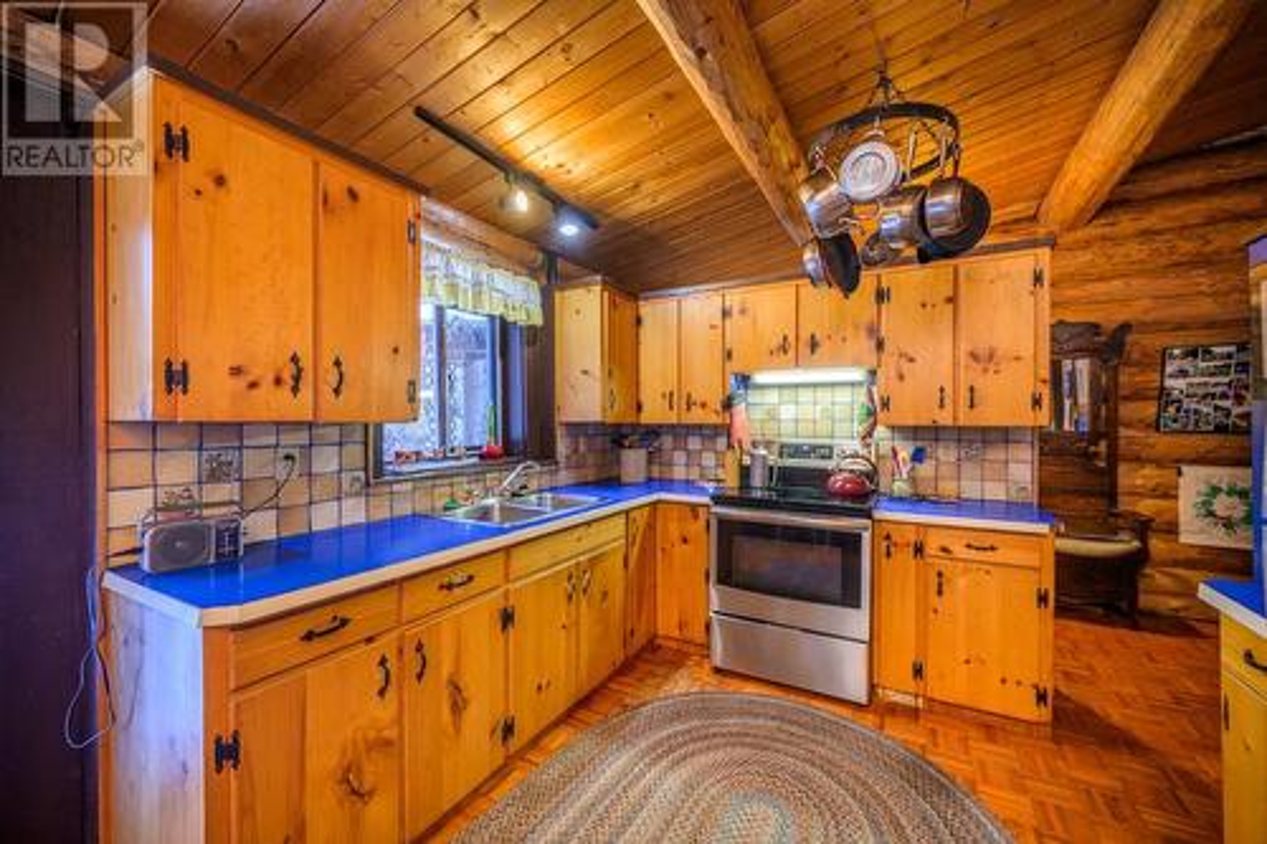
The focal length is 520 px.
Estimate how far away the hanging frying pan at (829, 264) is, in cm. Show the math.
Edge pixels: (843, 232), (843, 295)
True size ≈ 28.3 cm
Size in pixels = 295 − 232 = 63 px
Distance from the camera = focal length × true size ÷ size in pixels = 520 × 28.3 ÷ 63 = 233.6 cm
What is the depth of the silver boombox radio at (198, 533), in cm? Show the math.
Edge pixels: (138, 541), (244, 534)
True size ≈ 30.5 cm
Size in pixels = √((244 − 138)² + (541 − 534)²) = 106 px
Distance from the camera = focal length × true size ÷ size in pixels = 520 × 30.5 ÷ 106 = 149.6 cm
